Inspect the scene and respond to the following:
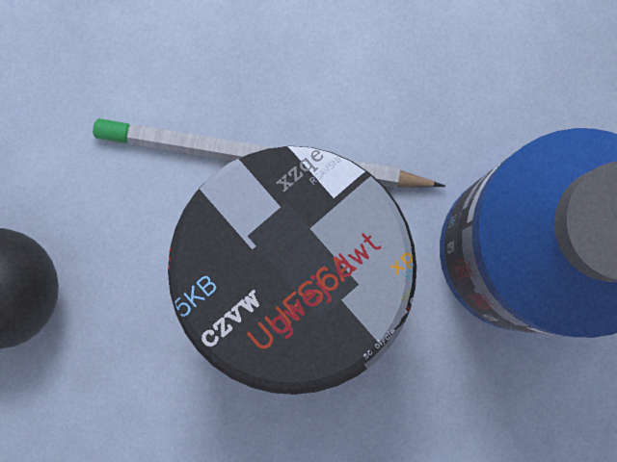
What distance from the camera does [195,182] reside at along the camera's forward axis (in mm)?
392

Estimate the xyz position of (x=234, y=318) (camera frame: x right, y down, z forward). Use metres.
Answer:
(-0.020, 0.024, 0.290)

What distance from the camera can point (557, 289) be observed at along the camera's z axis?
28.3cm

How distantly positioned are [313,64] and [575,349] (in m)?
0.14

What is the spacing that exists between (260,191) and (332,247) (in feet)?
0.08

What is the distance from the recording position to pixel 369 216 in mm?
292

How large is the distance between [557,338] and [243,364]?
148 mm

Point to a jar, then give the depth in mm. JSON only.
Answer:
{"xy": [292, 269], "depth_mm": 291}

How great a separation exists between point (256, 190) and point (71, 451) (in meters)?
0.15

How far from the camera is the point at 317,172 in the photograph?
0.29m

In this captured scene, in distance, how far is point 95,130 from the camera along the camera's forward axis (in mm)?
387

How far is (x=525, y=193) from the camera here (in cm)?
28.7

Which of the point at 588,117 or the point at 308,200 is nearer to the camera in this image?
the point at 308,200

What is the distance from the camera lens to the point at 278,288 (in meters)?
0.29

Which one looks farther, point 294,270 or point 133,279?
point 133,279

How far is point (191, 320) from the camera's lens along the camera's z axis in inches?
11.42

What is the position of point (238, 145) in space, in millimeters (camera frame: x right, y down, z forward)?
(-26, -32, 386)
